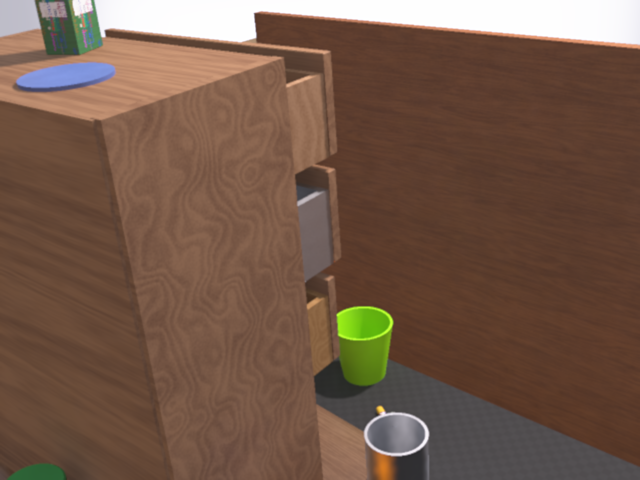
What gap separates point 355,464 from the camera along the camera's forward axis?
977 mm

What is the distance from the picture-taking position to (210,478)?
77.2 cm

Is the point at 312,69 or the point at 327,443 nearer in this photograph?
the point at 312,69

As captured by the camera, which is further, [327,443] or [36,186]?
[327,443]

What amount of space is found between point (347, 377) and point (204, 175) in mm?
544

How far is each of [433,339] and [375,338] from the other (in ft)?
1.144

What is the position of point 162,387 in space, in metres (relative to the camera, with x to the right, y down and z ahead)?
(-0.140, 0.131, 0.690)

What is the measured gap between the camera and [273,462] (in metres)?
0.852

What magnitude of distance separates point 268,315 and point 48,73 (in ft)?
1.022

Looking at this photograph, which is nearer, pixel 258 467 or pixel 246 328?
pixel 246 328

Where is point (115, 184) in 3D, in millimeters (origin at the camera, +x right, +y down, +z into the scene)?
(-158, -43, 599)

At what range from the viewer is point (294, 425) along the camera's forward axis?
86.7cm

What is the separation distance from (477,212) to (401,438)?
0.445 metres

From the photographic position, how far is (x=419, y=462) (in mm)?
849

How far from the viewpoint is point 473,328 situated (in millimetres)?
1321

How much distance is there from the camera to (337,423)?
1.051 metres

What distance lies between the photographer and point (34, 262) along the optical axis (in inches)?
28.82
